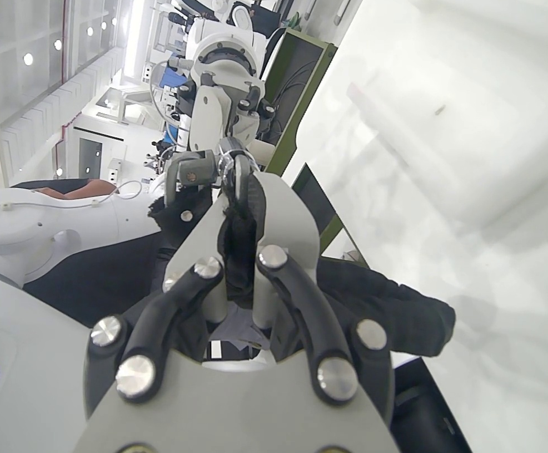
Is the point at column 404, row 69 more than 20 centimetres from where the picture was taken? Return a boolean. true
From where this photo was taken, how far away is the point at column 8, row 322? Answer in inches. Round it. 9 inches
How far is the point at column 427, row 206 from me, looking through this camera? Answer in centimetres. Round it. 31 centimetres
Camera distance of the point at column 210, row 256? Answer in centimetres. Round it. 9 centimetres
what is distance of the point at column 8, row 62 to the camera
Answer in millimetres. 3281 millimetres
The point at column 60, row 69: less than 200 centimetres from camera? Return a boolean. false
